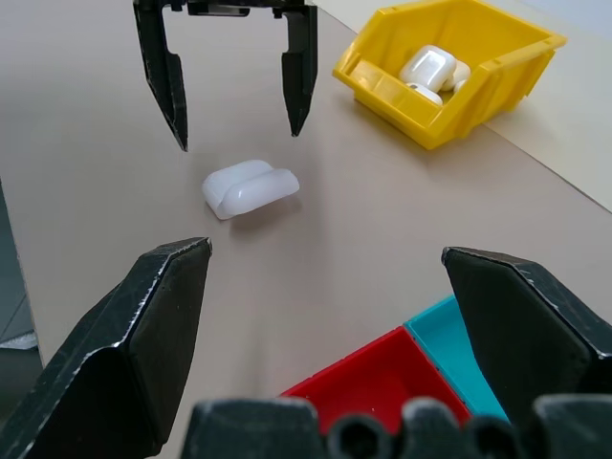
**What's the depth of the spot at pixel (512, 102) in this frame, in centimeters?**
About 35.7 centimeters

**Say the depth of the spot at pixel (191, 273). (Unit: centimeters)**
About 8.4 centimeters

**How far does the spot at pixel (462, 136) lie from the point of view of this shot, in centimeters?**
About 32.3 centimeters

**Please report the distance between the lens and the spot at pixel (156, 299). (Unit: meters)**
About 0.065 meters

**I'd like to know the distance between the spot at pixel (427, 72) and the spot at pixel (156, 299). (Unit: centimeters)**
About 36.8 centimeters

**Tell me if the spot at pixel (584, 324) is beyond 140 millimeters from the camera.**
No

